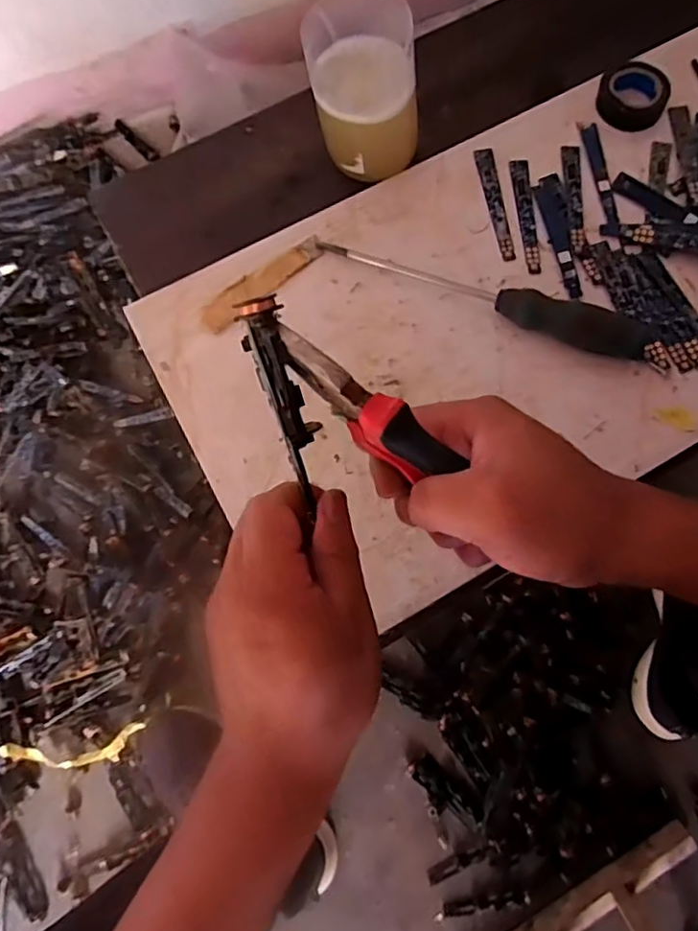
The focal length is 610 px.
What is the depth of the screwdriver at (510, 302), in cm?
44.1
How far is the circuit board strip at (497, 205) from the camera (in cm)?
47.6
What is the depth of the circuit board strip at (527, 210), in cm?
47.5
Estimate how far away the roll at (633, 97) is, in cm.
49.3
